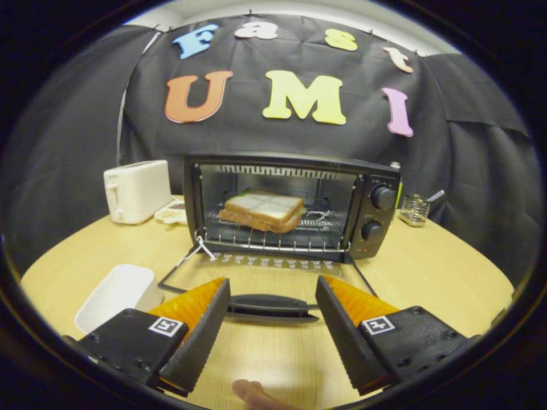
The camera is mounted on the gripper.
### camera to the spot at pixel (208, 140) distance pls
65.4 centimeters

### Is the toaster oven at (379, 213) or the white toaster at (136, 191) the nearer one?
the toaster oven

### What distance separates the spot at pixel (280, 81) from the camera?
62.2 centimeters

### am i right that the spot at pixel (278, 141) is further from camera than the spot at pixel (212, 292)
yes

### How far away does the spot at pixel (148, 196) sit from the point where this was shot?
41.7 centimeters

